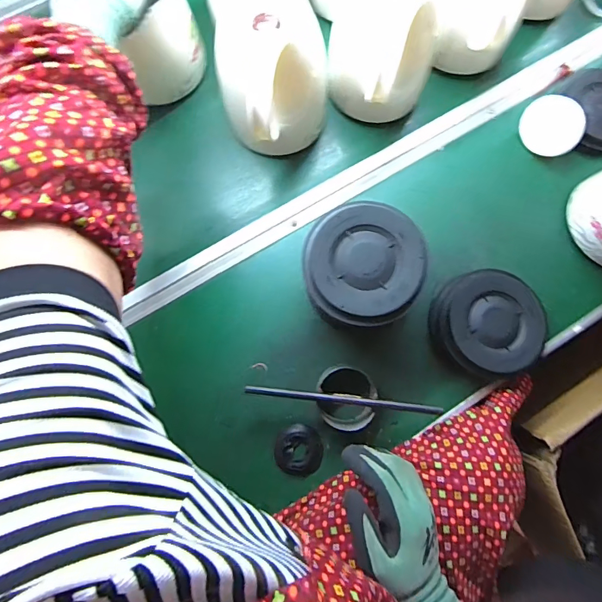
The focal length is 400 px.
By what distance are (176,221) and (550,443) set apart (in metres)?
0.643

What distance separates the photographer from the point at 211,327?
0.580 m

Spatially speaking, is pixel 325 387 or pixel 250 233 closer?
pixel 325 387

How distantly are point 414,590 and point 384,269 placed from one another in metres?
0.307

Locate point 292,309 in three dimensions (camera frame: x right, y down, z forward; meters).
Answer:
(-0.011, 0.010, 0.581)

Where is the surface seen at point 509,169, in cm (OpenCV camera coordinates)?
(33.1, -20.9, 59.5)

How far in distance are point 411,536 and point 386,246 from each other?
286 mm

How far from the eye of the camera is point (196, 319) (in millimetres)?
581

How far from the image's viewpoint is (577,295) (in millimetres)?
583

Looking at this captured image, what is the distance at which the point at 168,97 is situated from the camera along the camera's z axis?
0.588 m

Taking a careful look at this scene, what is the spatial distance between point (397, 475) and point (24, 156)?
42.2 centimetres

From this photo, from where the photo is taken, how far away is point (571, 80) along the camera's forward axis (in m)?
0.613

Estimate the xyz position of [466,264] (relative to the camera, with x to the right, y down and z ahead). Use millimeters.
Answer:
(246, -56, 575)

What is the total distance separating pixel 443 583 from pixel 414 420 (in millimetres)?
178

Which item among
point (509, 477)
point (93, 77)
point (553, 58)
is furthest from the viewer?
point (553, 58)

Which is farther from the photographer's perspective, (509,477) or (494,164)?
(494,164)

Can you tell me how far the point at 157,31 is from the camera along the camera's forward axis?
1.653 ft

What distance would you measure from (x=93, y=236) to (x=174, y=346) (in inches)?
11.82

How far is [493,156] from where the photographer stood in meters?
0.601

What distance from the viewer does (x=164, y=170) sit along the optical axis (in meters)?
0.600

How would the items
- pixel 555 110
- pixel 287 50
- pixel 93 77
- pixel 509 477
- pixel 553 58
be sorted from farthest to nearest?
pixel 553 58 → pixel 555 110 → pixel 509 477 → pixel 287 50 → pixel 93 77

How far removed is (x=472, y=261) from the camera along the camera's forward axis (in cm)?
57.6
